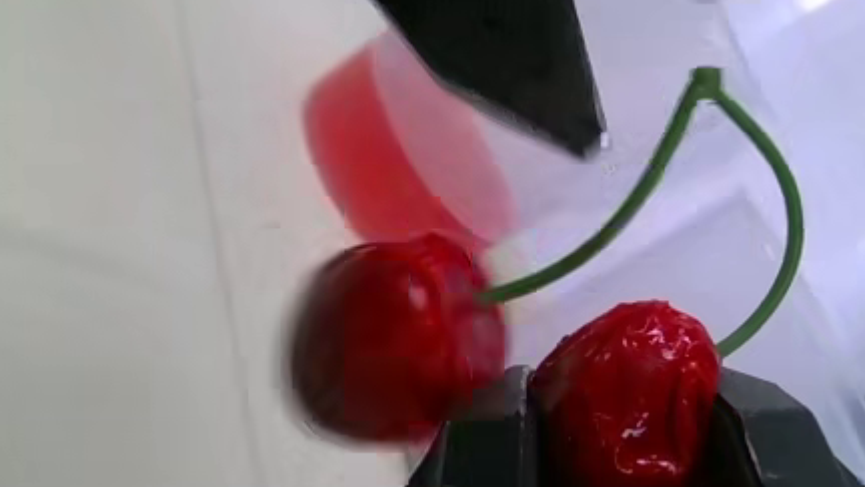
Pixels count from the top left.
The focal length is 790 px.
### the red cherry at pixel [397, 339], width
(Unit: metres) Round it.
0.03

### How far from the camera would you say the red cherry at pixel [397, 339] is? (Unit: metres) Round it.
0.09

